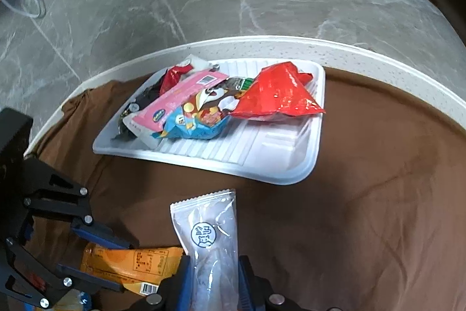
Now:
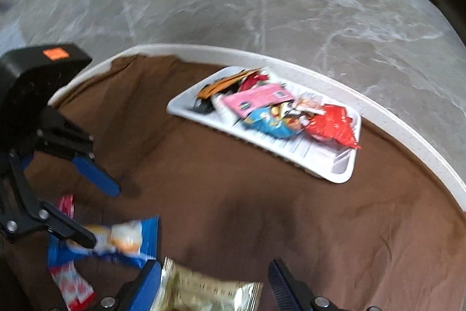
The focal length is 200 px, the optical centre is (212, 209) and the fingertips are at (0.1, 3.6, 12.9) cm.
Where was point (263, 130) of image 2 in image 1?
[188, 137]
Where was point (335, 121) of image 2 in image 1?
[274, 88]
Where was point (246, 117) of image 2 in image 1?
[163, 128]
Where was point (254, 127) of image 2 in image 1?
[179, 136]
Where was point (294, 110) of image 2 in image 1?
[213, 95]
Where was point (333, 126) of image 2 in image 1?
[273, 95]
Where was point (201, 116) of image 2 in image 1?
[123, 146]
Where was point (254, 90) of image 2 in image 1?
[171, 90]
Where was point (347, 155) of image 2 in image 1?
[308, 128]
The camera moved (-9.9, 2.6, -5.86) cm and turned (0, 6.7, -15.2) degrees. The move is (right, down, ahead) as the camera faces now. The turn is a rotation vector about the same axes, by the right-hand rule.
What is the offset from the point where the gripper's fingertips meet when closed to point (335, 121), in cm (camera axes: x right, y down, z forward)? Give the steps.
In image 1: (274, 88)
Lens distortion: too large to triangulate
Estimated depth ≈ 21.2 cm
Right of the camera ≈ 16.4 cm
Down from the camera ≈ -11.7 cm
Offset = (right, down, depth) − fingertips = (16.4, -11.7, 21.2) − (0.1, 3.6, 12.9) = (16.3, -15.3, 8.3) cm
Would the fingertips close on that exact spot? no
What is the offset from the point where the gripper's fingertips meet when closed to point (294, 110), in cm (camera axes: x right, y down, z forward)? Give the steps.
In image 1: (213, 95)
Lens distortion: too large to triangulate
Estimated depth ≈ 22.9 cm
Right of the camera ≈ 11.1 cm
Down from the camera ≈ -13.2 cm
Offset = (right, down, depth) − fingertips = (11.1, -13.2, 22.9) − (0.1, 3.6, 12.9) = (11.0, -16.8, 10.0) cm
Would the fingertips close on that exact spot? no
